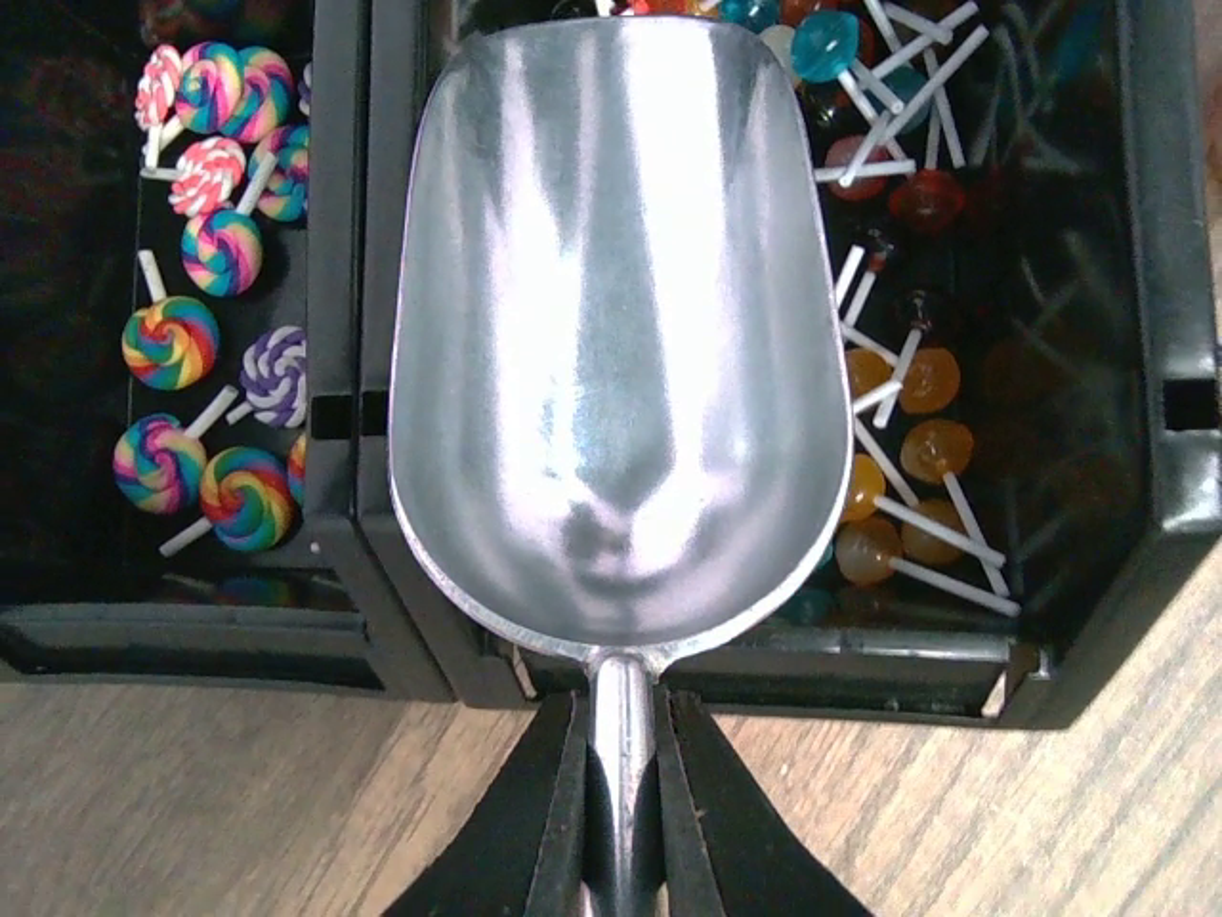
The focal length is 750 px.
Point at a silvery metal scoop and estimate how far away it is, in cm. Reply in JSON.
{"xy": [621, 440], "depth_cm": 10.4}
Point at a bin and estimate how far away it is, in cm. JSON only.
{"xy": [1066, 281], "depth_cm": 12.1}
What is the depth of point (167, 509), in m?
0.20
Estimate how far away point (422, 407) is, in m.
0.10
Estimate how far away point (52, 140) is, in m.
0.19
